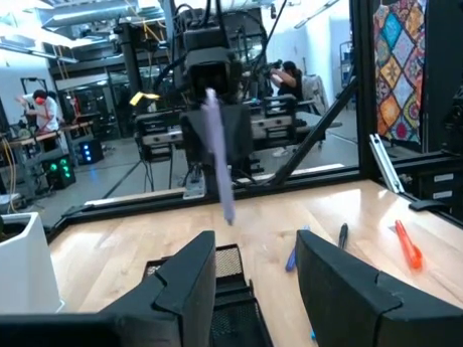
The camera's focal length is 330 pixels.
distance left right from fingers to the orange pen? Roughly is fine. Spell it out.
right two hundred forty-three millimetres
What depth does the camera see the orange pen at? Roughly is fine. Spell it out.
four hundred thirty-six millimetres
